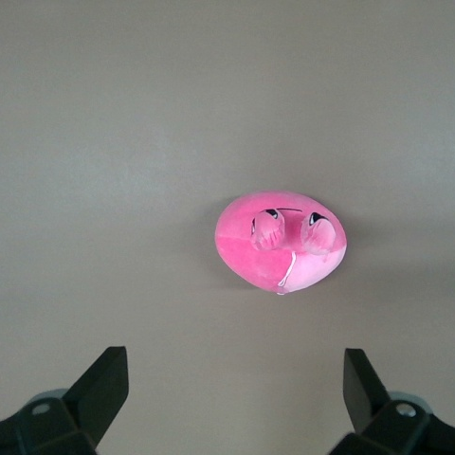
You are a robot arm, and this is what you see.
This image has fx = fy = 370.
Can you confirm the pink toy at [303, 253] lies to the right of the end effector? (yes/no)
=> yes
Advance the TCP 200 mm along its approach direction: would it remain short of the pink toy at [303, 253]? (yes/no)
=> yes
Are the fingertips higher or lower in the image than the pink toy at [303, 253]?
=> lower
